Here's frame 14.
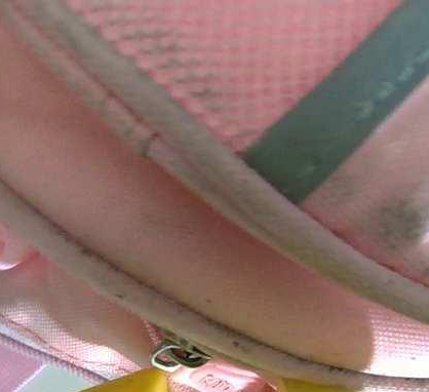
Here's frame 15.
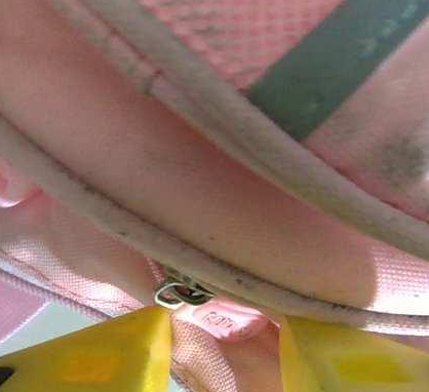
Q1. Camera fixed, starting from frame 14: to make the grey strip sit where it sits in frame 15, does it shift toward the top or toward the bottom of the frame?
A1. Toward the top.

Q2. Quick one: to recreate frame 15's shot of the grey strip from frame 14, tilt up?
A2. No.

